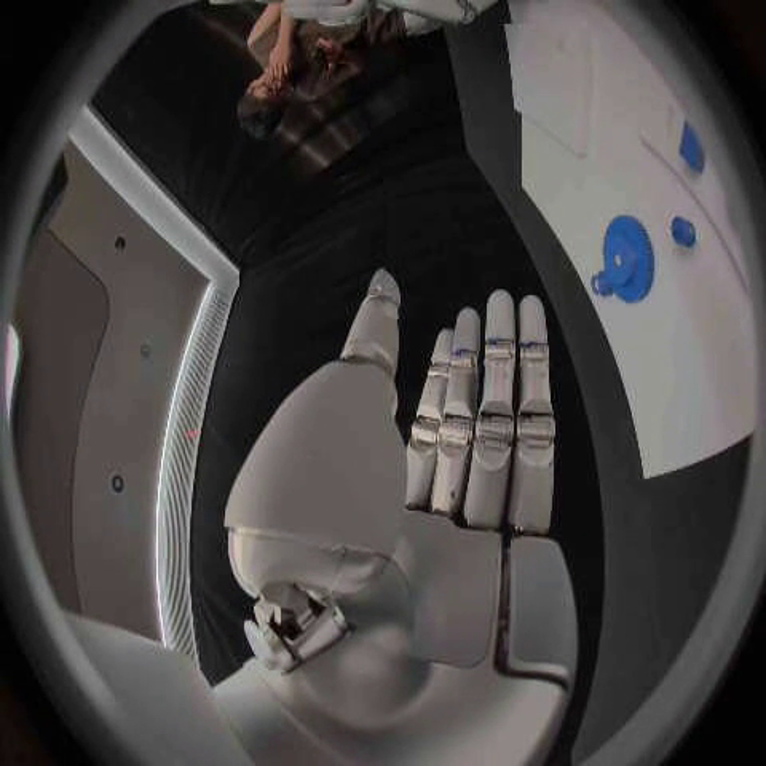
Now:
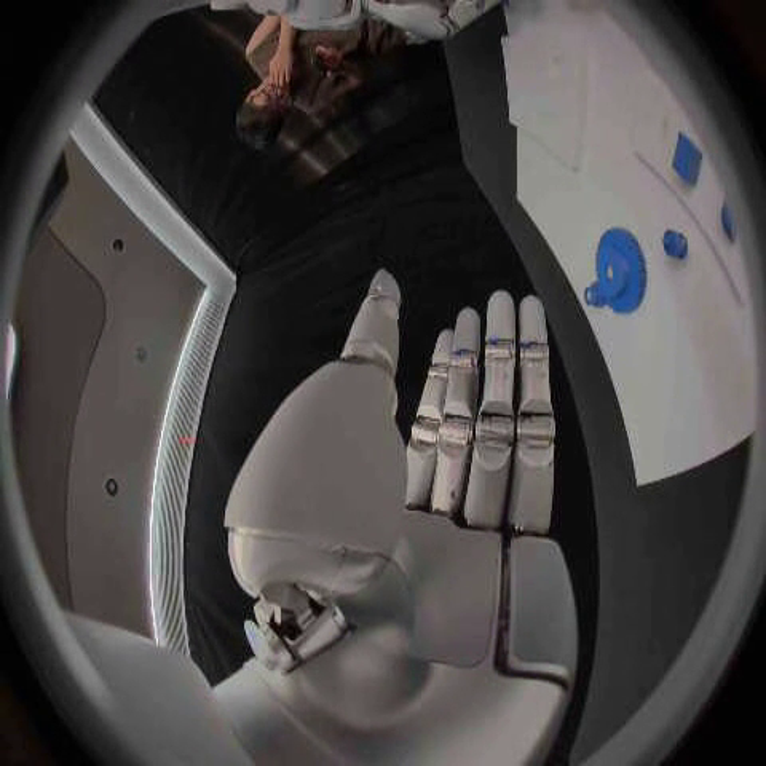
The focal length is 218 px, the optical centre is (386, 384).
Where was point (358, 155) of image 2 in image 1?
[360, 147]
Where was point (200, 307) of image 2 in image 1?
[203, 303]
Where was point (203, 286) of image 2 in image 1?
[206, 281]
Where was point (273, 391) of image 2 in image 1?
[278, 385]
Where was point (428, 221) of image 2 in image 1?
[431, 211]
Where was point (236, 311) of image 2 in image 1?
[240, 307]
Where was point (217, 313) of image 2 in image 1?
[221, 309]
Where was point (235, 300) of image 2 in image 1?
[238, 295]
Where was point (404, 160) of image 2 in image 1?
[406, 151]
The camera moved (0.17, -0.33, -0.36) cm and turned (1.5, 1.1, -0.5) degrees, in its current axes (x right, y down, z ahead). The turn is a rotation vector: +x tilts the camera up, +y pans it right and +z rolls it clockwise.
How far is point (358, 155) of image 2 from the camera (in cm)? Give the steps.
In image 1: (360, 147)
Lens distortion: too large to triangulate
Depth by eye ≈ 91.5 cm
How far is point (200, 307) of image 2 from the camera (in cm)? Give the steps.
In image 1: (203, 303)
Lens distortion: too large to triangulate
Depth by eye ≈ 125.9 cm
